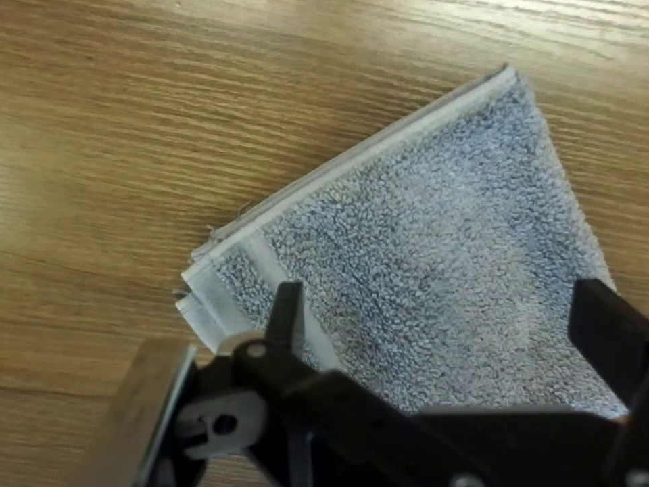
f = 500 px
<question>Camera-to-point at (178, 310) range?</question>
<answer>25cm</answer>
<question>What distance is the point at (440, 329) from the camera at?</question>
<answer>24cm</answer>
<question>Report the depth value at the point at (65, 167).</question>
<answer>23cm</answer>
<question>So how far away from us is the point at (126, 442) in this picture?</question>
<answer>9cm</answer>
